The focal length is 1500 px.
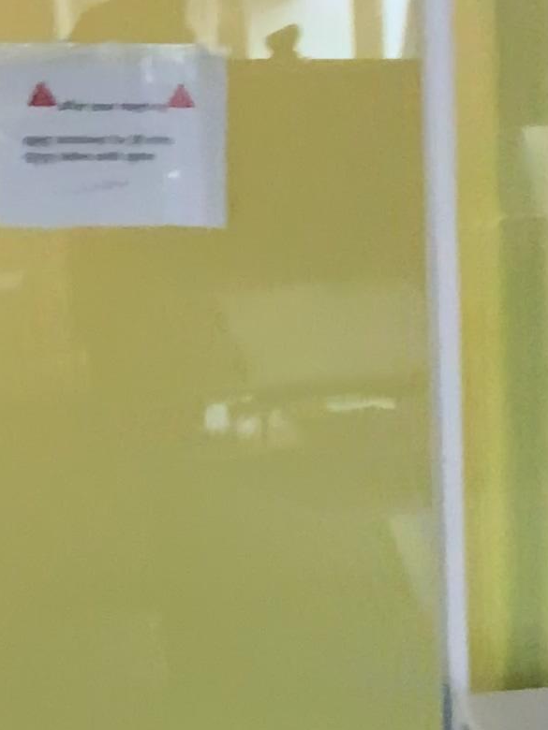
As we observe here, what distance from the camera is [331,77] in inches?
74.9

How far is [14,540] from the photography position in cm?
202

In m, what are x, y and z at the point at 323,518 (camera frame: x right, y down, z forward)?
(0.07, 0.21, 2.05)

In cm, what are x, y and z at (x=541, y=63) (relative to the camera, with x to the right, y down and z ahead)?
(35, -39, 192)

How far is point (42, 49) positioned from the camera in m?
1.86

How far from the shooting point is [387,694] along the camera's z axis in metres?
2.12

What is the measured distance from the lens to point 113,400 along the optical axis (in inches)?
78.1

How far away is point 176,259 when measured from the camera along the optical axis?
6.38ft

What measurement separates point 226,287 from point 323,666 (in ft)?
1.82

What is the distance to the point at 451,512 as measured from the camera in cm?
200

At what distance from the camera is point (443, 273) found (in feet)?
6.28

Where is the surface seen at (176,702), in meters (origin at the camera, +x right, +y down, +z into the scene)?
(-0.13, 0.46, 2.09)

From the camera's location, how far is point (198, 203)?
1915 millimetres
